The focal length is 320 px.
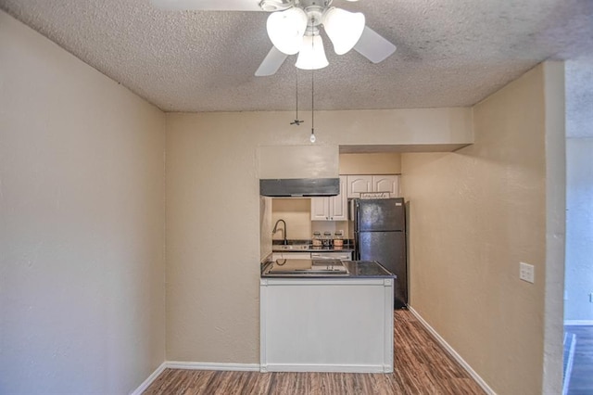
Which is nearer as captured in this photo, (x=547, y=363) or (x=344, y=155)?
(x=547, y=363)

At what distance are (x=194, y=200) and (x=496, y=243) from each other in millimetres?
2620

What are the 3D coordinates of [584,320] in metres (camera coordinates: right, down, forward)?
(3.72, 1.59, 4.08)

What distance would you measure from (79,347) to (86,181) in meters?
1.00

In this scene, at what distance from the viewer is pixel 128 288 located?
241 cm

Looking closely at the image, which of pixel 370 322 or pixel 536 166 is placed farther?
pixel 370 322

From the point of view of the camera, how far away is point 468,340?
112 inches

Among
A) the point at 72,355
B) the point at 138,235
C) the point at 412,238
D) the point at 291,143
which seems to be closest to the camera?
the point at 72,355

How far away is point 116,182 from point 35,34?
3.19ft

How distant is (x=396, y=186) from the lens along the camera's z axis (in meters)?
5.04

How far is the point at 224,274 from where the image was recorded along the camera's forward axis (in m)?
2.98

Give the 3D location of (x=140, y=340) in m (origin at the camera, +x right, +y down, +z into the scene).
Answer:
(-1.28, 1.17, 2.58)

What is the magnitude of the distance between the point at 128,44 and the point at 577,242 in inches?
207

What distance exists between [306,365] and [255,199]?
159 centimetres

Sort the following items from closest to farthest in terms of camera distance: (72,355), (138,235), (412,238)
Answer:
(72,355), (138,235), (412,238)

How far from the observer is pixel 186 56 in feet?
6.22

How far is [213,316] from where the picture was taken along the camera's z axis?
2.98 m

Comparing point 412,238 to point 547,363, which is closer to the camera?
point 547,363

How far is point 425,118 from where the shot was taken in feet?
9.57

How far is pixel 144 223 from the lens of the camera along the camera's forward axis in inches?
104

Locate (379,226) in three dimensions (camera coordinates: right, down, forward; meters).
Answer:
(1.20, 0.42, 4.58)

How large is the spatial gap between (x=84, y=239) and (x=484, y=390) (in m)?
3.18

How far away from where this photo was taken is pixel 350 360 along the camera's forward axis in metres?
2.87
